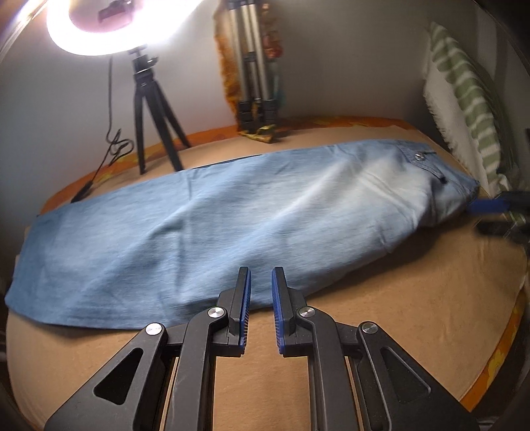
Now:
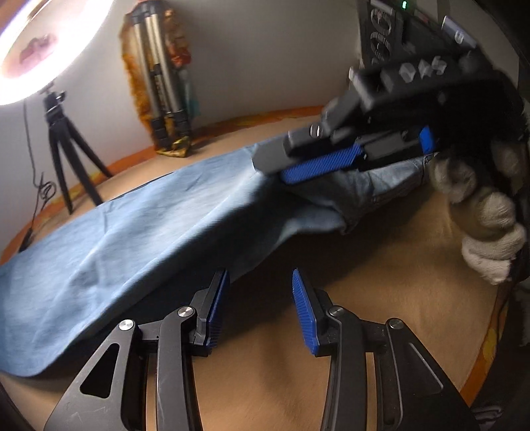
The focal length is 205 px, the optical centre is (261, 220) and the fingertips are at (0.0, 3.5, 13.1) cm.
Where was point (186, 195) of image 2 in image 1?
[276, 177]
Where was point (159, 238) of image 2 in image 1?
[251, 210]
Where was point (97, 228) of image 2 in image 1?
[180, 192]
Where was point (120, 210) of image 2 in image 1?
[206, 179]
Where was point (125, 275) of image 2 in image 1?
[213, 237]
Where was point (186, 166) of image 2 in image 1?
[274, 152]
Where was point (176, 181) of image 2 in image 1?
[266, 163]
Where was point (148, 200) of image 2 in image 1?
[241, 175]
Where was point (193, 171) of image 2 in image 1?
[281, 158]
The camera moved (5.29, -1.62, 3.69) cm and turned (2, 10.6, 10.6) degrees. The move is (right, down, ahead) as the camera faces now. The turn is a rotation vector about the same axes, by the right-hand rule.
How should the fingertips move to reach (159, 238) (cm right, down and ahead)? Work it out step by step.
In image 1: (251, 210)
Lens distortion: too large to triangulate
Depth by eye ≈ 19.0 cm
Right of the camera ≈ -10.4 cm
Down from the camera ≈ 1.8 cm
Offset = (right, down, depth) - fingertips = (-10.4, 1.8, 19.0) - (0.0, 3.5, 13.1) = (-10.4, -1.7, 5.9) cm
Between the fingers? no
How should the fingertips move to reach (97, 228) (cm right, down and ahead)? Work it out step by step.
In image 1: (180, 192)
Lens distortion: too large to triangulate
Depth by eye ≈ 20.3 cm
Right of the camera ≈ -21.3 cm
Down from the camera ≈ 1.1 cm
Offset = (right, down, depth) - fingertips = (-21.3, 1.1, 20.3) - (0.0, 3.5, 13.1) = (-21.3, -2.4, 7.2) cm
Between the fingers? no
